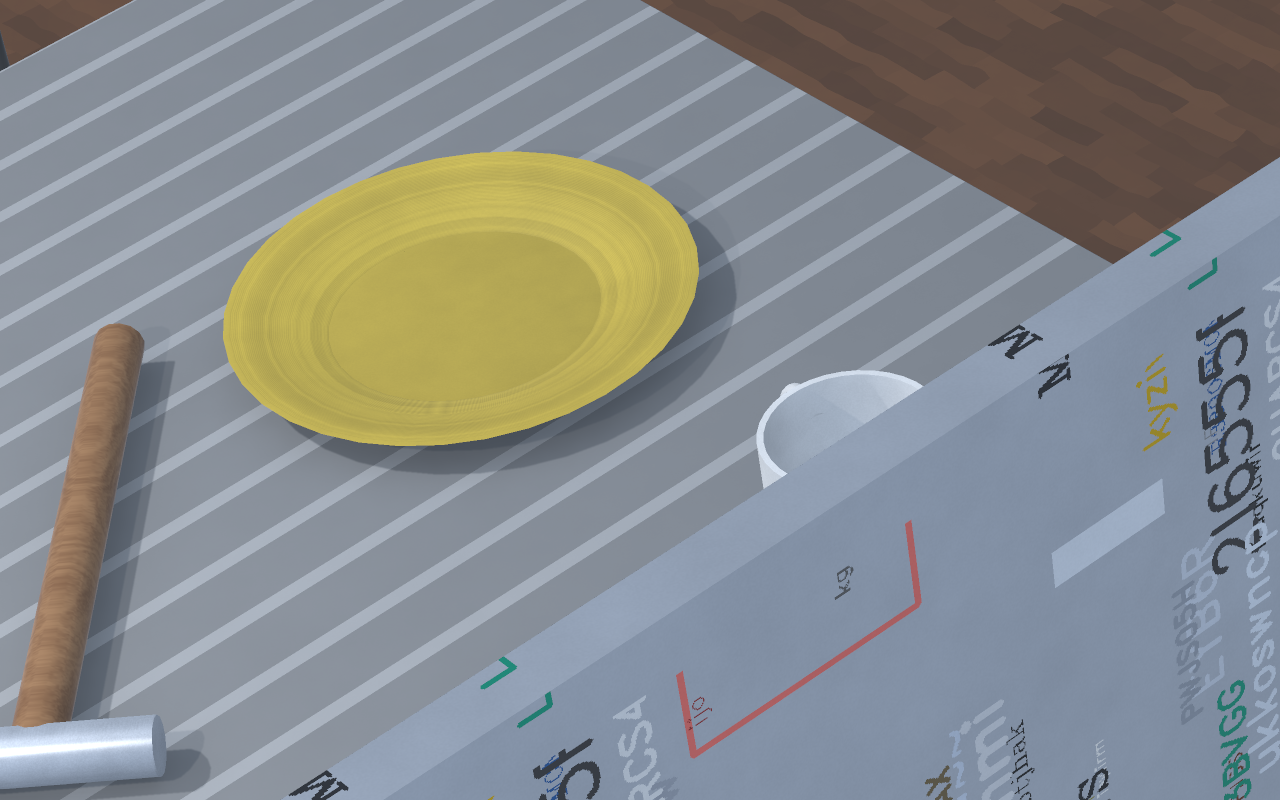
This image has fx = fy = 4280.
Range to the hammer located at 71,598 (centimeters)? 192 cm
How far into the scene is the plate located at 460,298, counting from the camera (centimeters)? 209 cm
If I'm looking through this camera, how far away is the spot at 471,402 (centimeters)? 202 cm
